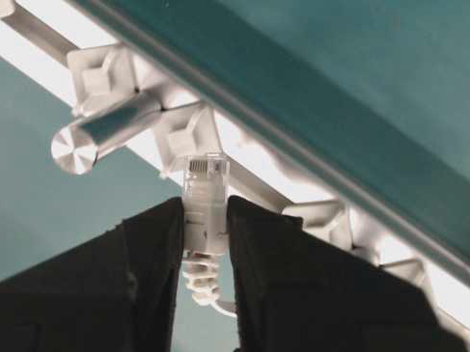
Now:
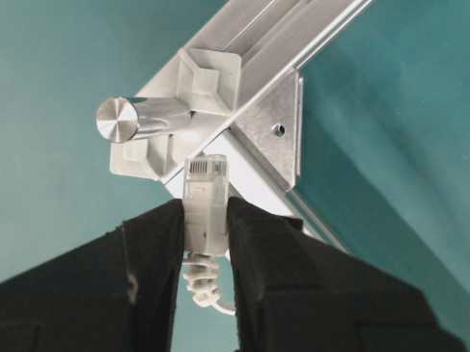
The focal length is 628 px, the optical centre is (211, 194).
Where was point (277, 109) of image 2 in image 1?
out of view
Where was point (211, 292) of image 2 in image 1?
moved
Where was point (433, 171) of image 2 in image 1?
out of view
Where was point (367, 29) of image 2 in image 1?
out of view
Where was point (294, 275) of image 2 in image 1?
on the gripper
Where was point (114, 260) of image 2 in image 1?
on the gripper
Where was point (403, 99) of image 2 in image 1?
out of view
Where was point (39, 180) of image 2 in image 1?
out of view
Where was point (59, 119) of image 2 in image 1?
out of view
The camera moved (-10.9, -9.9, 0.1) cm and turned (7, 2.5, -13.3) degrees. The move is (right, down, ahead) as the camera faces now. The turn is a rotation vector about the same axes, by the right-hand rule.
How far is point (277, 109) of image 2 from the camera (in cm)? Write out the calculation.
In image 1: out of view, so can't triangulate
Depth ~ 20.5 cm
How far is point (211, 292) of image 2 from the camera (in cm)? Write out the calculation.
In image 1: it moved, so can't triangulate
Depth ~ 16.7 cm
